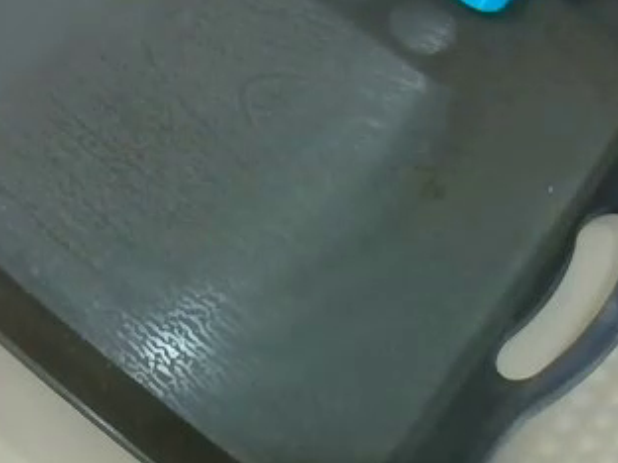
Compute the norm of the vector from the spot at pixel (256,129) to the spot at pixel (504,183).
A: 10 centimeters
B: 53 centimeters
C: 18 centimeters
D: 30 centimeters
A
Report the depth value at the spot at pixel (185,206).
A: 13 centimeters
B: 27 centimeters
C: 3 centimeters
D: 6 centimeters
B
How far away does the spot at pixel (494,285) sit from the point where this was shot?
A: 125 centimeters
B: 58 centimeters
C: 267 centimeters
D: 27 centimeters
D
